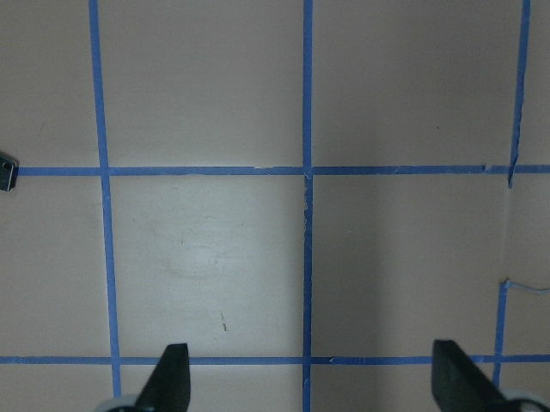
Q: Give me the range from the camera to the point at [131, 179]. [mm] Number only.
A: 474
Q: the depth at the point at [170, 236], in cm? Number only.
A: 48.3
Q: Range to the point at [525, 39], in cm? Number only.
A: 45.0
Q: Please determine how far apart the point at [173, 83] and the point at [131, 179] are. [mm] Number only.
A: 123
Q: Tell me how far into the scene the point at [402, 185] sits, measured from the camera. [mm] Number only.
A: 474
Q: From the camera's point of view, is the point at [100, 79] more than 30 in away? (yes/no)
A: no
